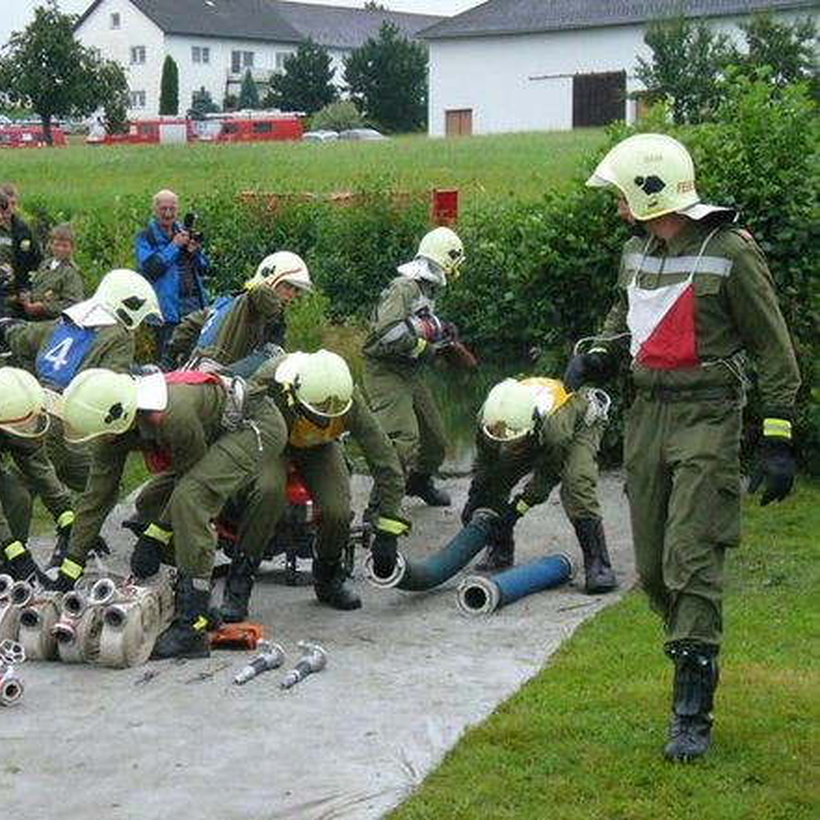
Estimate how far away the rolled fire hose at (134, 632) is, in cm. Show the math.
Edges: (130, 585), (129, 668)
Physical size ~ 38.1 cm
Size in the image = sqrt((130 - 129)**2 + (668 - 585)**2) = 83 px
Focal length ~ 1720 px
Distance from the camera = focal length * physical size / size in the image = 1720 * 38.1 / 83 = 789.5 cm
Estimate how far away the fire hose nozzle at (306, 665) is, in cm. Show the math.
Edges: (310, 642), (288, 689)
Physical size ~ 23.6 cm
Size in the image = sqrt((310 - 288)**2 + (689 - 642)**2) = 52 px
Distance from the camera = focal length * physical size / size in the image = 1720 * 23.6 / 52 = 780.6 cm
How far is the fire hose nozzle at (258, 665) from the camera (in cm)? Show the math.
Edges: (270, 640), (237, 685)
Physical size ~ 25.6 cm
Size in the image = sqrt((270 - 237)**2 + (685 - 640)**2) = 56 px
Distance from the camera = focal length * physical size / size in the image = 1720 * 25.6 / 56 = 786.3 cm
